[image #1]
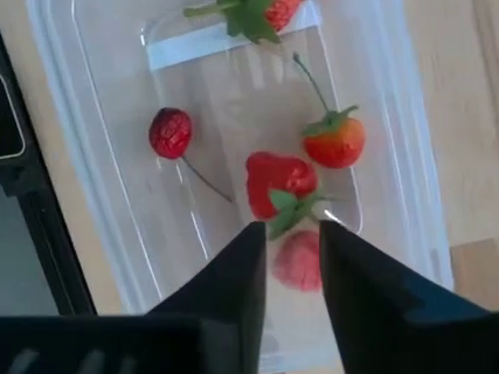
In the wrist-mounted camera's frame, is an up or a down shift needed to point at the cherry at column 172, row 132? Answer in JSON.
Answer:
{"estimate": "up"}
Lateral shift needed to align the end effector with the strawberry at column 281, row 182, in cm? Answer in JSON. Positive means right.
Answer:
{"right_cm": -0.2}
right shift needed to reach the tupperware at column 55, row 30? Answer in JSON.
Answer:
{"estimate": false}
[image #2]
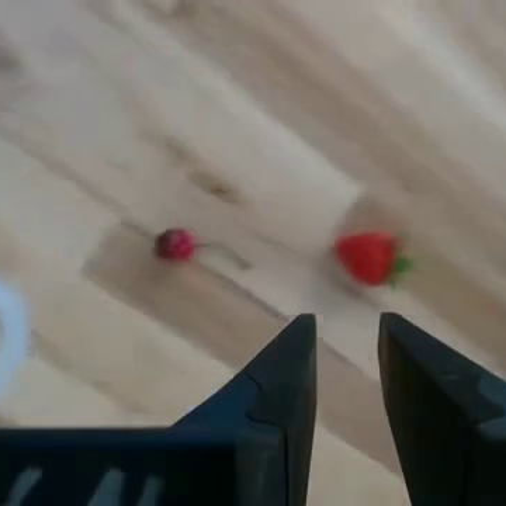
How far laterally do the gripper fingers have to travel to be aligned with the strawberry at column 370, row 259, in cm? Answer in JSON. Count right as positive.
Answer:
{"right_cm": 2.3}
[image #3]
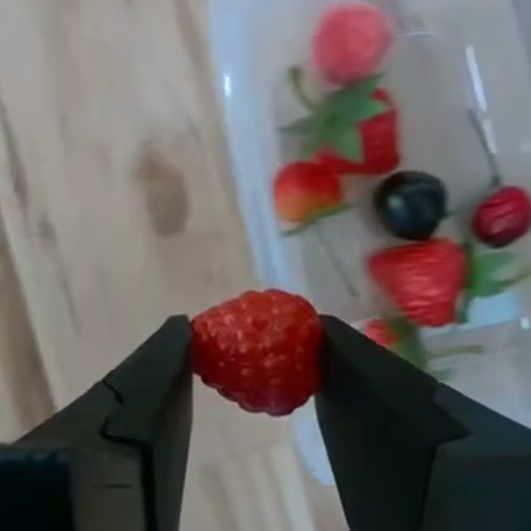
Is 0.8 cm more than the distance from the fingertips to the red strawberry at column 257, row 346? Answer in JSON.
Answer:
{"estimate": false}
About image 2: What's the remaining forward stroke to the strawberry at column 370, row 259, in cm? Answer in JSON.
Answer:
{"estimate_cm": 14.6}
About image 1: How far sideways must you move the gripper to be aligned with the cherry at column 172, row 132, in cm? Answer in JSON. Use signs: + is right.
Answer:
{"right_cm": -5.2}
